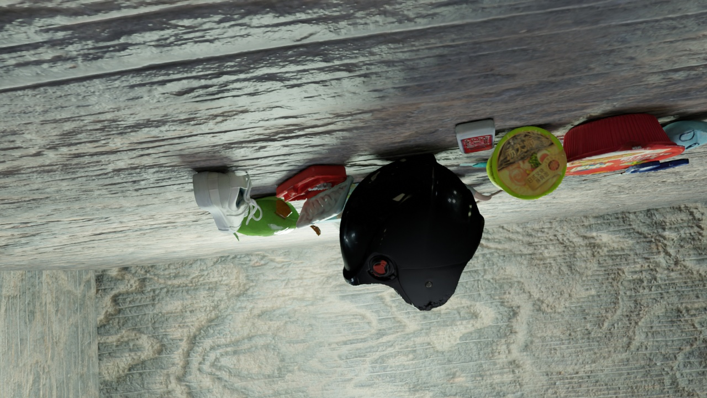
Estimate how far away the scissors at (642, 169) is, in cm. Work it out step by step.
Opposite edges: (607, 175), (686, 164)
Real size parallel to the image plane ≈ 13.6 cm
Size in the image = √((686 − 607)² + (175 − 164)²) = 80 px
Focal length ≈ 510 px
Distance = focal length × real size / size in the image = 510 × 13.6 / 80 = 86.7 cm
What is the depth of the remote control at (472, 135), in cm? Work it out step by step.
Opposite edges: (456, 138), (495, 132)
Real size parallel to the image plane ≈ 6.0 cm
Size in the image = √((495 − 456)² + (138 − 132)²) = 39 px
Distance = focal length × real size / size in the image = 510 × 6.0 / 39 = 78.5 cm
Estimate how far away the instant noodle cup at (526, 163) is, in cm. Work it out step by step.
Opposite edges: (486, 164), (567, 164)
Real size parallel to the image plane ≈ 13.1 cm
Size in the image = 567 − 486 = 81 px
Distance = focal length × real size / size in the image = 510 × 13.1 / 81 = 82.5 cm
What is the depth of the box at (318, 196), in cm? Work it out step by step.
Opposite edges: (288, 201), (344, 166)
Real size parallel to the image plane ≈ 12.6 cm
Size in the image = √((344 − 288)² + (201 − 166)²) = 66 px
Distance = focal length × real size / size in the image = 510 × 12.6 / 66 = 97.4 cm
